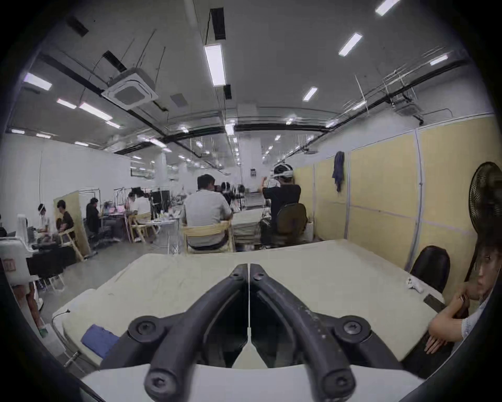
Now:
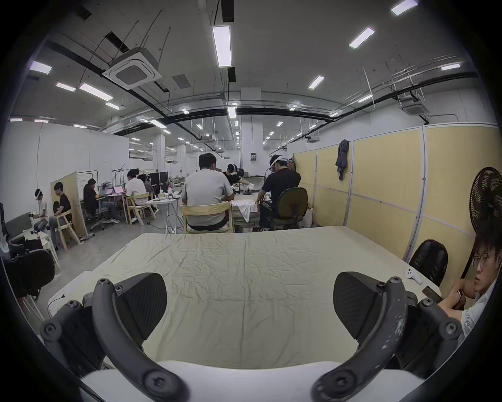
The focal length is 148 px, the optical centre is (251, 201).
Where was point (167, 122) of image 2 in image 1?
[167, 141]
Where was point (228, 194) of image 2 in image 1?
[226, 214]
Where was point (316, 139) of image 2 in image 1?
[314, 151]
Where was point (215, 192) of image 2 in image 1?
[213, 213]
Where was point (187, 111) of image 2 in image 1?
[186, 130]
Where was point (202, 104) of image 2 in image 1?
[200, 122]
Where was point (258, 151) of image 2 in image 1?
[258, 167]
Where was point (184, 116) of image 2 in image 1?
[183, 134]
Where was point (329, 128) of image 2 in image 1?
[326, 138]
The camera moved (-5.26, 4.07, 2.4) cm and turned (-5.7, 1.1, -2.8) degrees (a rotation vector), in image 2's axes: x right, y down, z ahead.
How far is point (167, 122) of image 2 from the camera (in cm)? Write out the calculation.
Same point in image 1: (167, 141)
Lens distortion: too large to triangulate
Depth: about 535.6 cm
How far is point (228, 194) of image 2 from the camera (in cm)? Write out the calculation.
Same point in image 1: (226, 214)
Lens distortion: small
With the camera's turn undone = (226, 214) rotated by (5.7, -1.1, 2.8) degrees = (223, 198)
Shift in x = 223 - 228 = -5 px, too small to triangulate
Depth: about 154.3 cm
